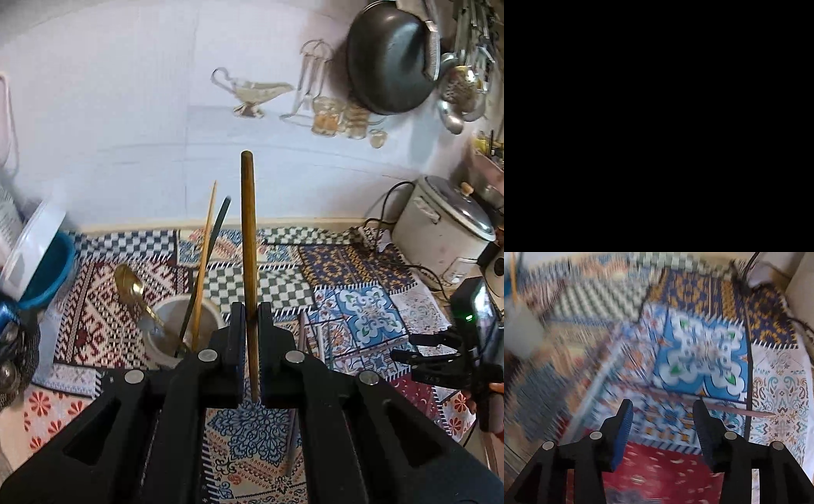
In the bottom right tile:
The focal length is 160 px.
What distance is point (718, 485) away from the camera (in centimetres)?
16.4

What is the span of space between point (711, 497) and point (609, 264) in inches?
17.80

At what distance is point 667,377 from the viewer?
214mm

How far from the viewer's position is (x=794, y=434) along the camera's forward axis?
0.516ft

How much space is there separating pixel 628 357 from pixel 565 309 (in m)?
0.186

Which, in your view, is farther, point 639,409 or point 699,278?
point 699,278

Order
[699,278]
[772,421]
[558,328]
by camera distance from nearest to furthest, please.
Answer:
[772,421]
[558,328]
[699,278]

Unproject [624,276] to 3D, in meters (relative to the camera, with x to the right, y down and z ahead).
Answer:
(-0.072, -0.211, 0.291)

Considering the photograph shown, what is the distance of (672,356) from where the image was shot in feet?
0.728

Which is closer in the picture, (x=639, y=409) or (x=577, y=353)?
(x=639, y=409)

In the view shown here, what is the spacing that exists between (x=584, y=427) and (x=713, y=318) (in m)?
0.254

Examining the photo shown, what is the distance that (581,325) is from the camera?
0.254 meters

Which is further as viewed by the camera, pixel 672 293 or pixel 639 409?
pixel 672 293

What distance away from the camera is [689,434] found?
0.624 ft

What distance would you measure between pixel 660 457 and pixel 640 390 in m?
0.089

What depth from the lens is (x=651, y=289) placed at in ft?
0.896

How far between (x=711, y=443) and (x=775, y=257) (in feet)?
1.316

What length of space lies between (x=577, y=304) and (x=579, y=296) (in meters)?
0.025

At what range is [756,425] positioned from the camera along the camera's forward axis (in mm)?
184

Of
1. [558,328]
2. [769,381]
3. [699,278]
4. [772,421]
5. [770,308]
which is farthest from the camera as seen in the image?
[699,278]

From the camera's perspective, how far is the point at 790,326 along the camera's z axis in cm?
20.8

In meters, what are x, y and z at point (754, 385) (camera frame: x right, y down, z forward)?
(0.133, 0.013, 0.203)

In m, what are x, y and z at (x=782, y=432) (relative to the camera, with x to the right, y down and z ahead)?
(0.165, 0.078, 0.167)
